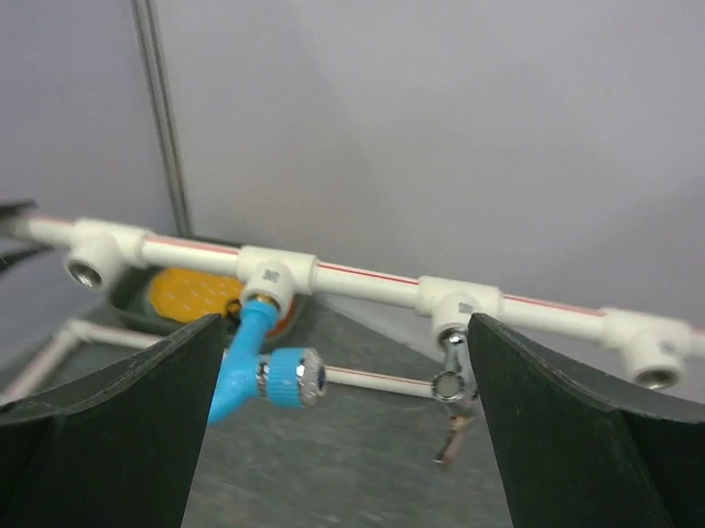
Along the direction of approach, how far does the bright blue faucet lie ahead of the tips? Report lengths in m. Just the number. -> 0.04
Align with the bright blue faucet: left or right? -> left
